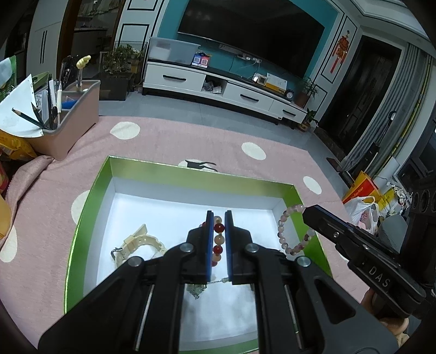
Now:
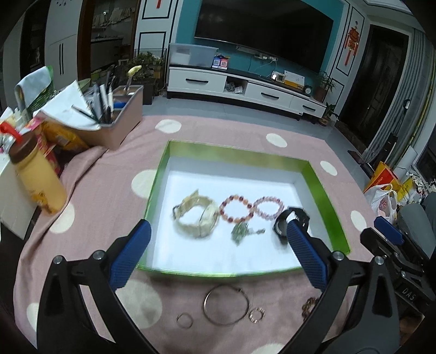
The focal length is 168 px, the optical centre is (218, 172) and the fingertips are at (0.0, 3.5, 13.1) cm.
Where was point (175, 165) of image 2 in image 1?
[121, 187]
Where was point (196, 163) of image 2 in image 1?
[147, 186]
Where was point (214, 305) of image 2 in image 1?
out of view
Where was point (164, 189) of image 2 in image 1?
[106, 219]
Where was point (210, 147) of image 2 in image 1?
[163, 166]
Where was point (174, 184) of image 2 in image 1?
[119, 212]
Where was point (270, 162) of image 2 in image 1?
[245, 187]
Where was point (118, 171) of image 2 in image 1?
[61, 189]
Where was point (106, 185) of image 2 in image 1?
[47, 207]
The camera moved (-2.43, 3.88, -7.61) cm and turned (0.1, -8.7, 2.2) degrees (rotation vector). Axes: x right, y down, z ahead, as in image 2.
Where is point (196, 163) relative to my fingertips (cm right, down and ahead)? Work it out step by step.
Match in image 1: (147, 186)
Lens distortion: small
With the camera's turn undone = (147, 186) rotated by (-0.1, 8.7, -2.2) degrees = (176, 188)
Disparity in y = 188 - 163 = 25 px
Pixels from centre = 188 - 172 = 16 px
Depth = (focal length * move down - pixels from centre * move ahead) / disparity = (168 * 3.88 - 16 * (-7.61)) / 25 = (651.84 - (-121.76)) / 25 = 773.6 / 25 = 30.9 cm
Right of the camera ≈ -3.9 cm
Down from the camera ≈ -1.7 cm
Offset = (right, down, depth) - fingertips = (-3.9, -1.7, 30.9) - (0.0, 3.5, 13.1) = (-3.9, -5.2, 17.8) cm
Between the fingers? no
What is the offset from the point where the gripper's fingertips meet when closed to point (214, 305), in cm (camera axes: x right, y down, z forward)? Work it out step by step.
Match in image 1: out of view, so can't triangulate
Depth by eye ≈ 16.3 cm
Right of the camera ≈ -0.4 cm
Down from the camera ≈ 16.9 cm
Offset = (right, down, depth) - fingertips = (-0.4, 16.9, 16.3) - (0.0, 3.5, 13.1) = (-0.4, 13.4, 3.2) cm
Between the fingers? no
